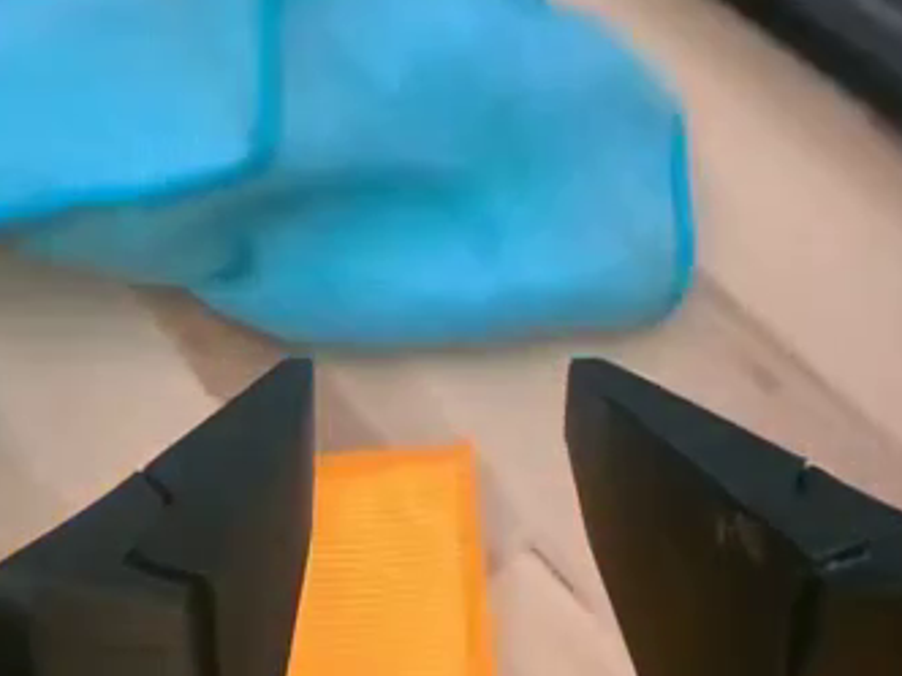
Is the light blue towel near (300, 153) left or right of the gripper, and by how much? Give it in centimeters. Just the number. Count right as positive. -2.5
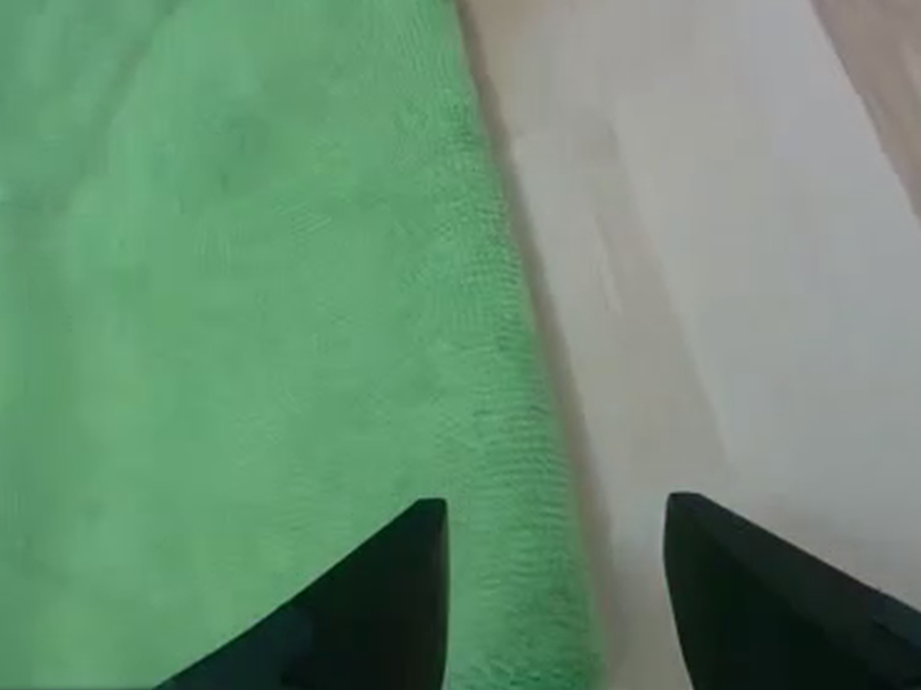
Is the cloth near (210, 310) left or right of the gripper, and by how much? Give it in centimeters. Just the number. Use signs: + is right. -7.8
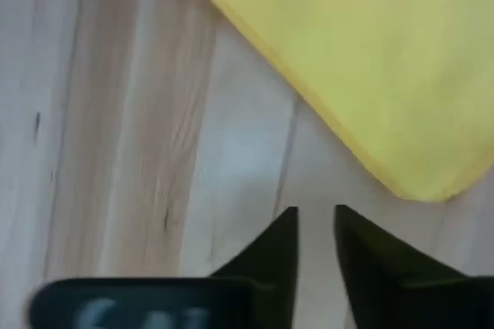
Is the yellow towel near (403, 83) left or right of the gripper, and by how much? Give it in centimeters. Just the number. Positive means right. +4.0
